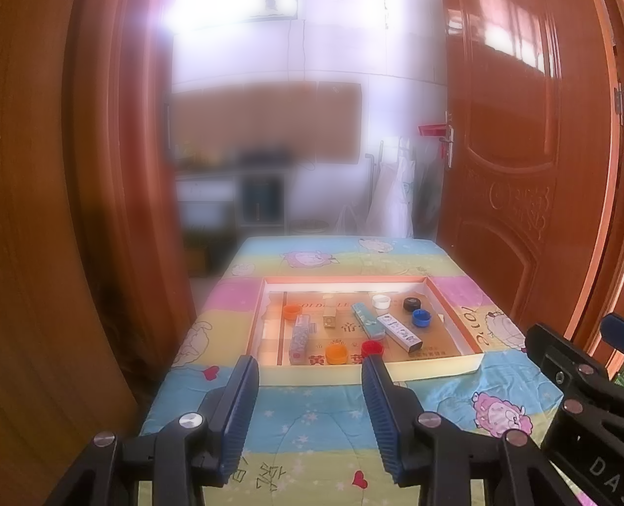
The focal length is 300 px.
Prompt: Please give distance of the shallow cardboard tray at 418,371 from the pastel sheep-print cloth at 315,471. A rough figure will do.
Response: 17 cm

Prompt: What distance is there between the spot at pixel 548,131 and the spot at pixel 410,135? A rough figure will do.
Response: 177 cm

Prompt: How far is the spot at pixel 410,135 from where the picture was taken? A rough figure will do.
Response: 219 cm

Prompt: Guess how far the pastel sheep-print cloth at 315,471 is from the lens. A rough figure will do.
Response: 22 cm

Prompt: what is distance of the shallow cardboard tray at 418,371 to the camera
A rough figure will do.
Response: 32 cm

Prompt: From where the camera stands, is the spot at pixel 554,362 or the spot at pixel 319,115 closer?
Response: the spot at pixel 554,362

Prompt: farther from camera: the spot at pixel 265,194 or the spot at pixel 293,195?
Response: the spot at pixel 293,195

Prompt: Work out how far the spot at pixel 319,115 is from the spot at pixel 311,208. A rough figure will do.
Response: 74 cm

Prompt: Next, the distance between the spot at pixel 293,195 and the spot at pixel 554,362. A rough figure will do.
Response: 226 cm

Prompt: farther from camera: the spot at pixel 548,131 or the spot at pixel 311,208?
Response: the spot at pixel 311,208

